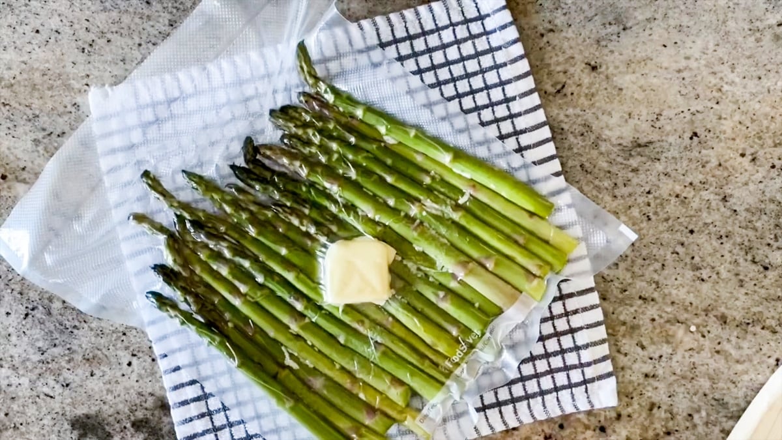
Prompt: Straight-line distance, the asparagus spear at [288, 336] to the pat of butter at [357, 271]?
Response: Around 5.1 cm

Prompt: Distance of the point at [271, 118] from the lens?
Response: Around 58.1 cm

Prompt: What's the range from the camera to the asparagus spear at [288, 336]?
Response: Around 56.1 cm

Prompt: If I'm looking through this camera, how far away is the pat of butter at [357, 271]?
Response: Around 54.9 cm

